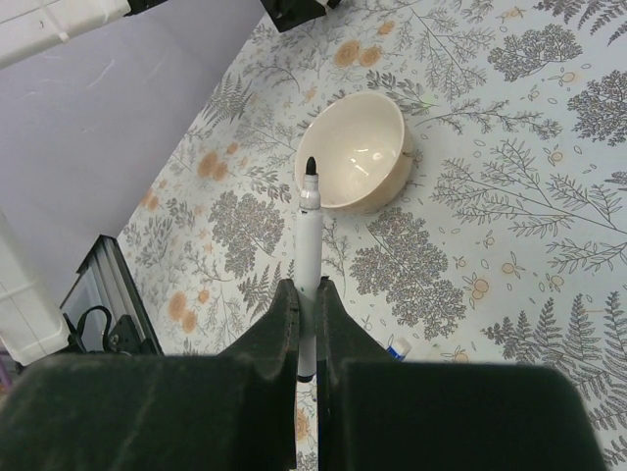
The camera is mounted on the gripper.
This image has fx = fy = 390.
Need depth of the point at (481, 61) from the camera. [centimeters] Reply in plain English.
=> In this image, the depth of the point at (481, 61) is roughly 36.7 cm.
Need depth of the point at (454, 412) from the camera. [centimeters] Reply in plain English.
=> In this image, the depth of the point at (454, 412) is roughly 3.2 cm.
Need depth of the point at (89, 267) from the camera. [centimeters] Reply in plain English.
=> In this image, the depth of the point at (89, 267) is roughly 74.3 cm.
Need depth of the point at (163, 255) from the camera. [centimeters] Reply in plain English.
=> In this image, the depth of the point at (163, 255) is roughly 59.6 cm.
Need depth of the point at (454, 16) from the camera. [centimeters] Reply in plain English.
=> In this image, the depth of the point at (454, 16) is roughly 40.3 cm.
Need depth of the point at (208, 299) from the camera. [centimeters] Reply in plain English.
=> In this image, the depth of the point at (208, 299) is roughly 49.9 cm.
What's the depth of the point at (99, 20) in this frame in centimeters? Reply in plain English.
=> The depth of the point at (99, 20) is 33.7 cm.
Quick check: how far is the point at (454, 412) from the point at (454, 16) in centimeters? Reply in plain English.
=> The distance separating the point at (454, 412) and the point at (454, 16) is roughly 46.8 cm.
